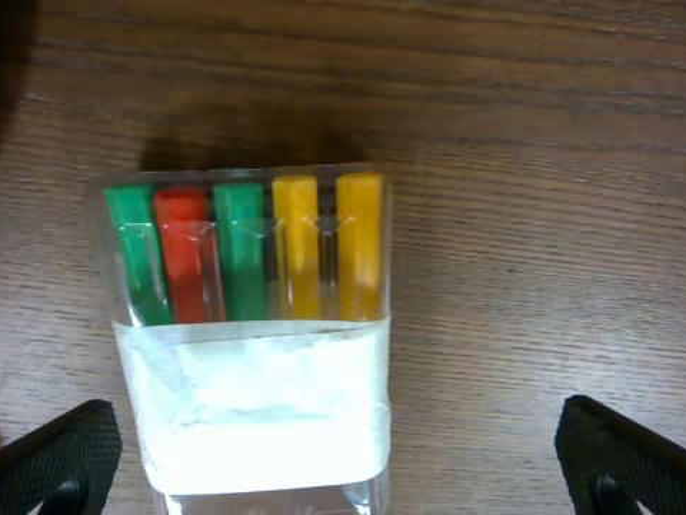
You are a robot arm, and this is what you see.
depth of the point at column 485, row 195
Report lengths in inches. Somewhere near 5.0 in.
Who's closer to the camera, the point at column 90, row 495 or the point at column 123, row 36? The point at column 90, row 495 is closer.
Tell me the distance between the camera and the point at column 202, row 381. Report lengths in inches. About 4.5 in from the camera.
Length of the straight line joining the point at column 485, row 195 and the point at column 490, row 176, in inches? Best guess: 0.2 in.
